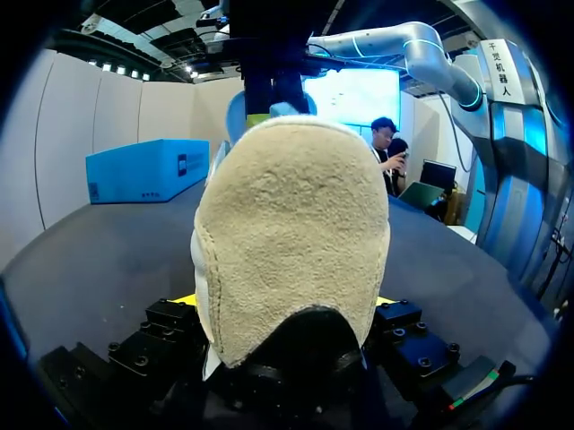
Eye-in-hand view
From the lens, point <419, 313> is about 0.06m away.
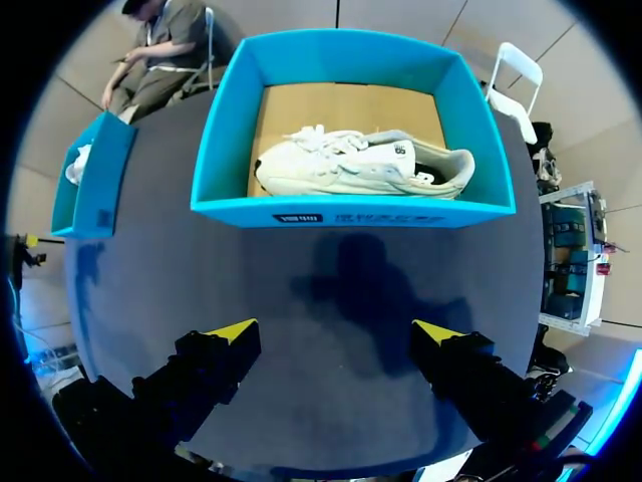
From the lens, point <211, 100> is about 0.33m away.
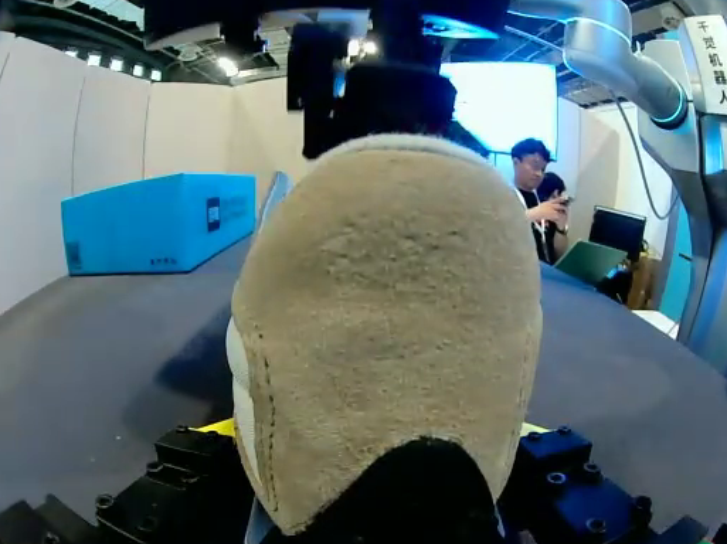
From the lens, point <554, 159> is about 1.47m away.
